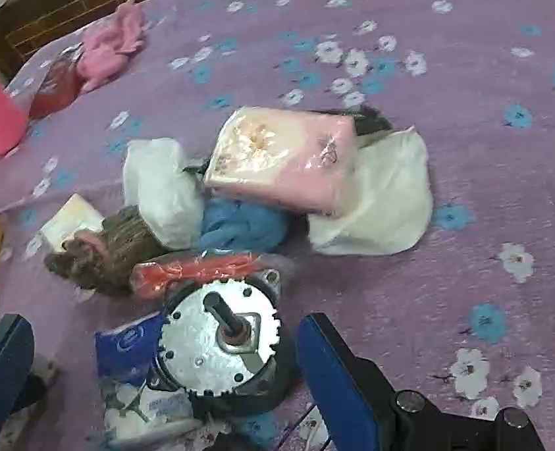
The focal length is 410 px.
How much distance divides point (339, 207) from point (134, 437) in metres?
0.157

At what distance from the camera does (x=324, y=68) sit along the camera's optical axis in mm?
354

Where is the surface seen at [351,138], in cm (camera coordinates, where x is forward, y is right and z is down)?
(21.4, 4.1, -4.5)

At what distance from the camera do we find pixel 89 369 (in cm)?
23.3

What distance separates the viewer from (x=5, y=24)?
1.053 m

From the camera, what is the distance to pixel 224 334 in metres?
0.172

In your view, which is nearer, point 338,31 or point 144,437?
point 144,437

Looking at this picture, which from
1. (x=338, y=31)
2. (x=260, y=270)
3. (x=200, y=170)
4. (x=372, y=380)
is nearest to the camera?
(x=372, y=380)

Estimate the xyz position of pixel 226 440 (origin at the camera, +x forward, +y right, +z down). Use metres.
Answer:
(0.187, -0.020, 0.110)

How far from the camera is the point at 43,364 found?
23.9 cm

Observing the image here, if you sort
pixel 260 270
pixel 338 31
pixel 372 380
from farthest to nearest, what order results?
pixel 338 31, pixel 260 270, pixel 372 380

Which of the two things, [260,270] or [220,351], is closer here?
[220,351]

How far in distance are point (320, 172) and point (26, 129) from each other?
44.5 cm

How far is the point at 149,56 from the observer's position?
0.467m

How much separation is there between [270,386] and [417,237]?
0.118 metres

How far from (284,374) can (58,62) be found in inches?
22.06

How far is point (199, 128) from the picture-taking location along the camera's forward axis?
1.146 feet

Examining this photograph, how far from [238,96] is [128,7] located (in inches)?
13.41

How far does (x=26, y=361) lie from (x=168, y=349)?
0.089 m

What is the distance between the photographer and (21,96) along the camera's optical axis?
1.772 feet

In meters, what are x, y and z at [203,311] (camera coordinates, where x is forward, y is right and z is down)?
(0.183, -0.033, 0.040)

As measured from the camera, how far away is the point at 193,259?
0.215 meters
